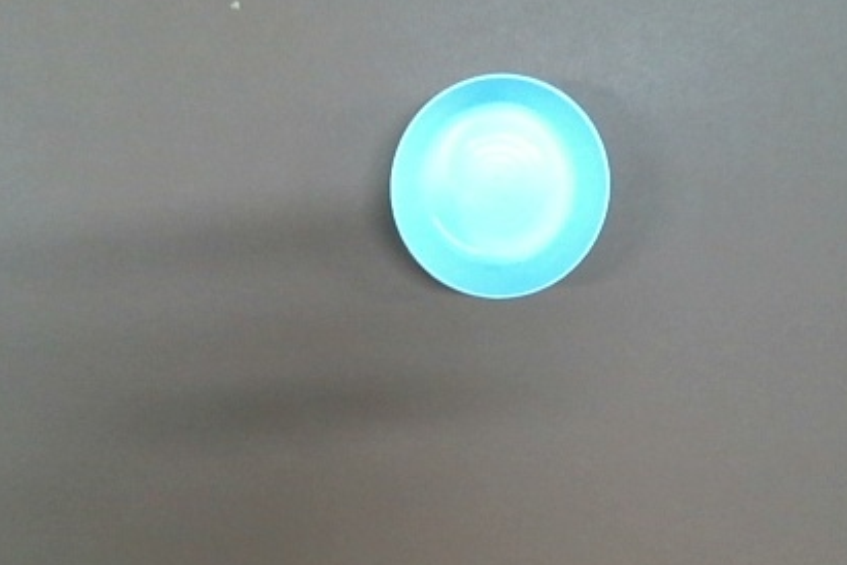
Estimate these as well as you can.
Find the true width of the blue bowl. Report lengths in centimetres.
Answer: 12.5
